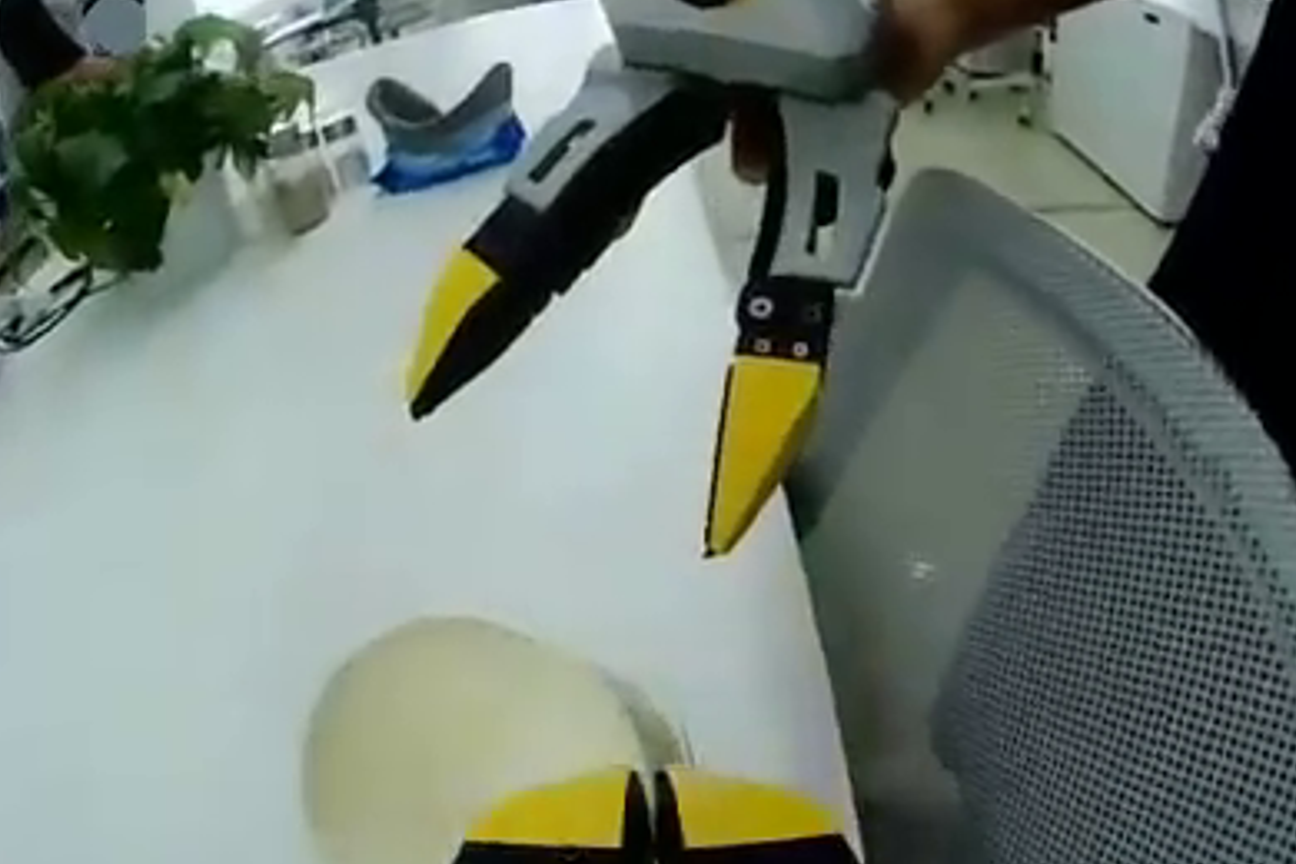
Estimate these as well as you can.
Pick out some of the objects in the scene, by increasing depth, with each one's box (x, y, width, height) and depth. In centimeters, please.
- green potted plant: [10, 17, 302, 255]; 49.3 cm
- blue and gray object: [366, 63, 159, 130]; 69.7 cm

